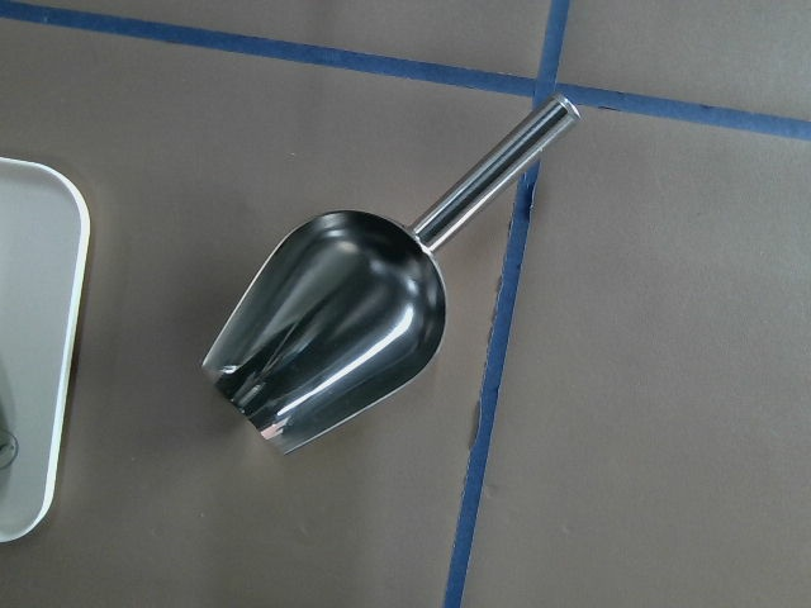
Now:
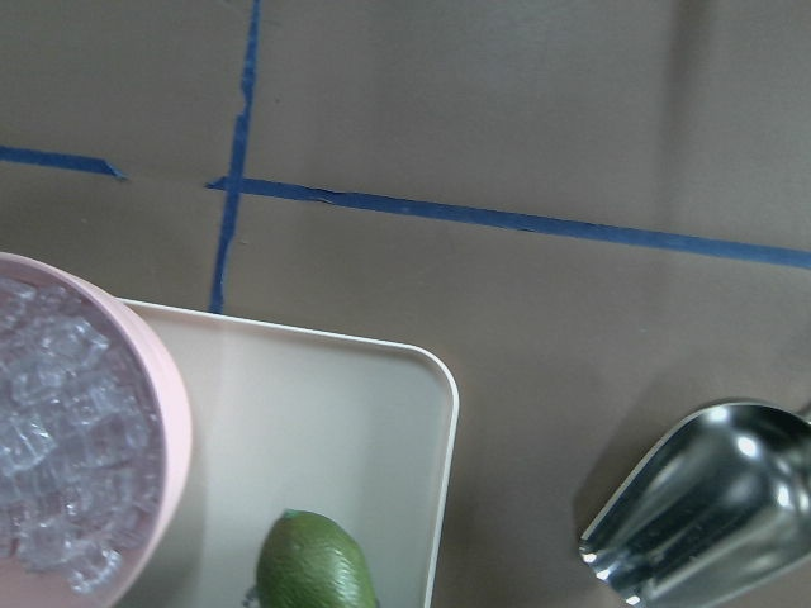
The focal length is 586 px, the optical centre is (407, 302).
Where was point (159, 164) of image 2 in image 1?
out of view
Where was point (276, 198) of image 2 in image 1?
out of view
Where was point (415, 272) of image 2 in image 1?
[55, 88]
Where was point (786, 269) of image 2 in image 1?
[443, 87]
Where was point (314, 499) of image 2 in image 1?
out of view
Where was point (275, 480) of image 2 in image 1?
out of view
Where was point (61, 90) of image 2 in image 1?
out of view
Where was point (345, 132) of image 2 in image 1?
out of view
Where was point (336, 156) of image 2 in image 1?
out of view
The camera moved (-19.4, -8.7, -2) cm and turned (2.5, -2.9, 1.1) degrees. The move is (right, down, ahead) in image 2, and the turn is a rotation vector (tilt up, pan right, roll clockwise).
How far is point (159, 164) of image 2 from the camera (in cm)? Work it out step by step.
Same point in image 1: out of view, so can't triangulate
Depth by eye ≈ 39.0 cm
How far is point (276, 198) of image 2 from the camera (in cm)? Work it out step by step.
Same point in image 1: out of view, so can't triangulate
Depth by eye ≈ 38.3 cm
